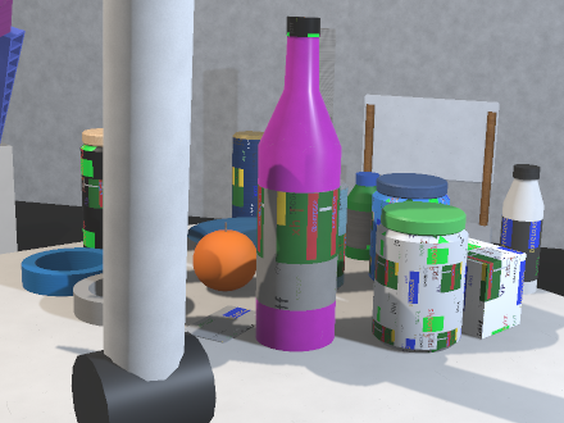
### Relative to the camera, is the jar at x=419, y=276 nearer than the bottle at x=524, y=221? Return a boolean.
True

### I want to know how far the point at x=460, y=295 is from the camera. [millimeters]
766 millimeters

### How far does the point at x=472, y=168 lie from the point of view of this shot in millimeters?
2558 millimeters

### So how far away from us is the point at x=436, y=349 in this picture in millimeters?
762 millimeters

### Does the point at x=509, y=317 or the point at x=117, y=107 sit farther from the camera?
The point at x=509, y=317

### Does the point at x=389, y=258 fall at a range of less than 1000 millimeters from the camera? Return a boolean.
True

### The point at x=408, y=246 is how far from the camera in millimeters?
740 millimeters

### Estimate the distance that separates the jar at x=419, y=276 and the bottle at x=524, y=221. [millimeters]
228 millimeters

